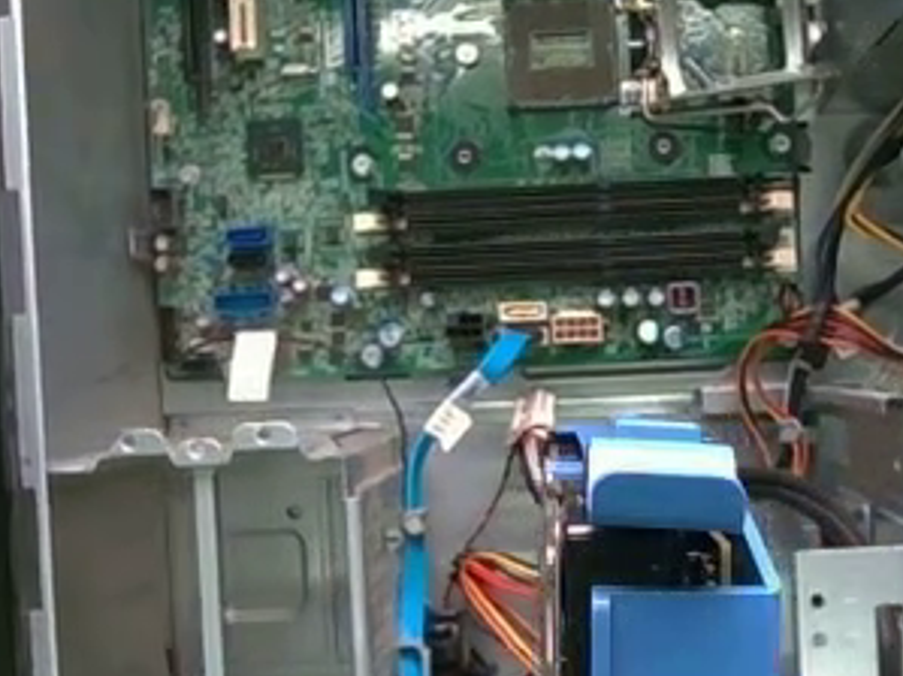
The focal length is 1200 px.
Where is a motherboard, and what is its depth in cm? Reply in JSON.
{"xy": [478, 25], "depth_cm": 44.7}
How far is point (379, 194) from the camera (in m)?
0.431
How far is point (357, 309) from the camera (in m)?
0.450
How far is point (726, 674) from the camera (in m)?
0.123
